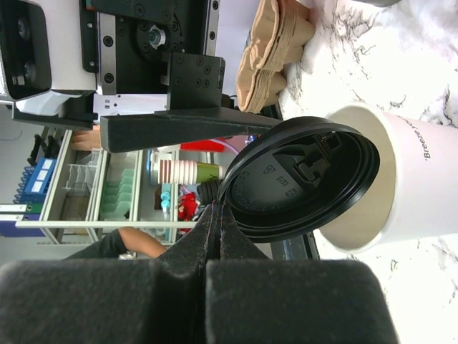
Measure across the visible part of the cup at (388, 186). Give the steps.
Real span ~ 6.6 cm
Edge pixels: (388, 114), (388, 242)
Span in pixels = 242 - 114 = 128 px
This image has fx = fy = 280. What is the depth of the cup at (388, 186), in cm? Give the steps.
Depth = focal length * real span / span in pixels = 280 * 6.6 / 128 = 14.4 cm
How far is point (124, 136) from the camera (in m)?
0.16
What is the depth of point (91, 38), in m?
0.15
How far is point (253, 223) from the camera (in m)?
0.17
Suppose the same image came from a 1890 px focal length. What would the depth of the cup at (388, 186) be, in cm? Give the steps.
Depth = focal length * real span / span in pixels = 1890 * 6.6 / 128 = 97.5 cm
